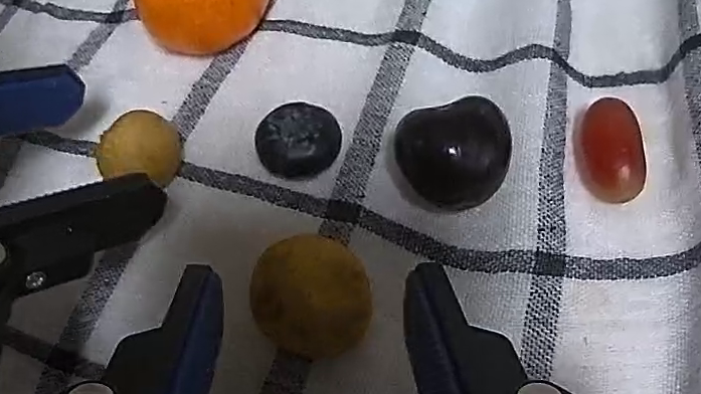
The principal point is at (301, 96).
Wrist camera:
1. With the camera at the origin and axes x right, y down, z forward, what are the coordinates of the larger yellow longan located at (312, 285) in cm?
[0.0, 3.5, 12.4]
